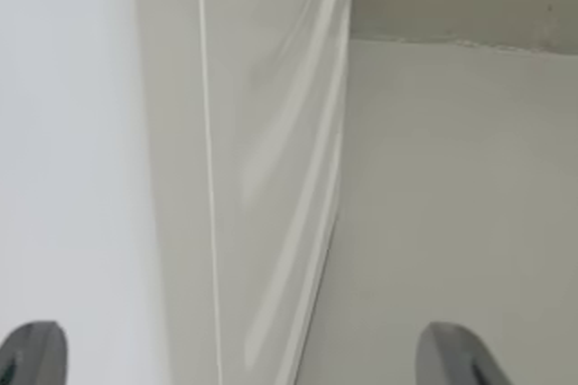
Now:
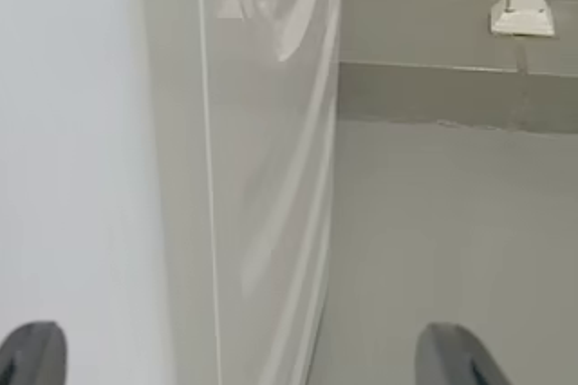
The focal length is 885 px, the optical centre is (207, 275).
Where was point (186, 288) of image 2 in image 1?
[175, 181]
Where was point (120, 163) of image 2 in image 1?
[92, 18]
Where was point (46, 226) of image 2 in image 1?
[7, 100]
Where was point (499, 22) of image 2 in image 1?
out of view
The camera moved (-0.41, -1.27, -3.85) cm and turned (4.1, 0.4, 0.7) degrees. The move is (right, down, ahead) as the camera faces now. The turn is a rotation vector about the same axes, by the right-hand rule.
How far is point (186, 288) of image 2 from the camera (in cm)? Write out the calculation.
Match in image 1: (175, 181)
Lens distortion: small
With the camera's turn undone = (175, 181) rotated by (-4.1, -0.4, -0.7) degrees = (168, 245)
Parallax in y = 245 - 288 = -43 px
Pixels from centre = 245 - 275 = -30 px
Depth = (focal length · move down - pixels from centre · move ahead) / parallax = (885 · (-1.27) - (-30) · (-3.85)) / (-43) = (-1123.95 - 115.5) / (-43) = -1239.45 / (-43) = 28.8 cm
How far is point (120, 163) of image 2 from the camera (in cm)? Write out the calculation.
Match in image 1: (92, 18)
Lens distortion: small
With the camera's turn undone = (92, 18) rotated by (-4.1, -0.4, -0.7) degrees = (85, 87)
Parallax in y = 87 - 163 = -76 px
Pixels from centre = 87 - 275 = -188 px
Depth = (focal length · move down - pixels from centre · move ahead) / parallax = (885 · (-1.27) - (-188) · (-3.85)) / (-76) = (-1123.95 - 723.8) / (-76) = -1847.75 / (-76) = 24.3 cm
